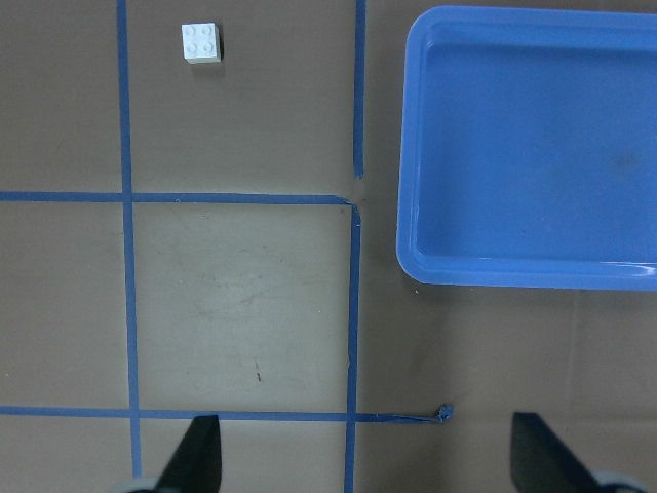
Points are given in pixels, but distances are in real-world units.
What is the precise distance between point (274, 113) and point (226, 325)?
0.758ft

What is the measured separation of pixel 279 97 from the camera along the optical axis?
487 millimetres

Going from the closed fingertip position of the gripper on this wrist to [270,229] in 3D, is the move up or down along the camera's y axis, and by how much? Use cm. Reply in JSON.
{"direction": "up", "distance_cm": 7.6}

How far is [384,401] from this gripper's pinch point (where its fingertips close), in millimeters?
384

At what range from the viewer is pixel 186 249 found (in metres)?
0.507

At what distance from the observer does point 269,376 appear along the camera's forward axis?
52.3 cm

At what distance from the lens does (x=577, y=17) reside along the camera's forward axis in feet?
1.452

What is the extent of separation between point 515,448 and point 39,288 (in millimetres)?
526

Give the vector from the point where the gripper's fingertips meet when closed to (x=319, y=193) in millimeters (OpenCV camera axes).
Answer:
(-26, -113, 338)

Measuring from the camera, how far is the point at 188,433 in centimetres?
13.1

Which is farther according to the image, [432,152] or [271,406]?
[271,406]

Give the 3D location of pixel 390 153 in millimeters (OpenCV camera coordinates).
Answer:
(60, -95, 492)

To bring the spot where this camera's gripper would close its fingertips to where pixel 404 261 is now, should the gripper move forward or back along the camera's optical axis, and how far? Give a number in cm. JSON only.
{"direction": "forward", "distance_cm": 31.3}

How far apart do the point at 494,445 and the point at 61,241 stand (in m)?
0.523

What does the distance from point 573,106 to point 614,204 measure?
112 millimetres

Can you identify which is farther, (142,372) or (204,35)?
(142,372)

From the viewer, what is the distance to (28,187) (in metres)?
0.500

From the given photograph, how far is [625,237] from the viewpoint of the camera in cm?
49.9

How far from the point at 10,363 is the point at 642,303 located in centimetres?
69.3

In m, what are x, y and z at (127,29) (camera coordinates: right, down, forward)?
(-0.208, -0.220, 0.481)

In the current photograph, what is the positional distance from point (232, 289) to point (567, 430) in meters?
0.402

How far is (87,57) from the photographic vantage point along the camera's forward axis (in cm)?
48.4

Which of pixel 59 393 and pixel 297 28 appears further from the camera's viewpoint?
pixel 59 393

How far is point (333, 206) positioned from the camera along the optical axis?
500 mm

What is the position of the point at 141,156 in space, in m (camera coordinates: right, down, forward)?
(-0.200, -0.093, 0.495)
